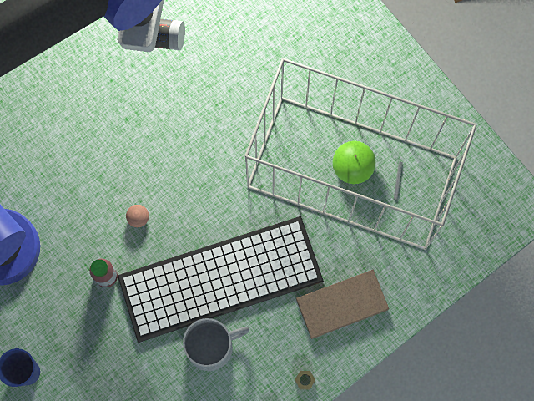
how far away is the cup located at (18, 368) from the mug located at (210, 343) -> ~0.35 metres
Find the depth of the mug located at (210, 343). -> ~1.97 metres
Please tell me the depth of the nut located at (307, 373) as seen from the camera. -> ~1.94 metres
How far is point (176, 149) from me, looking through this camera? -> ~2.06 metres
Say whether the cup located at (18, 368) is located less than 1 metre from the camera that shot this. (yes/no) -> No
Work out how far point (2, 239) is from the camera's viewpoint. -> ~1.80 metres
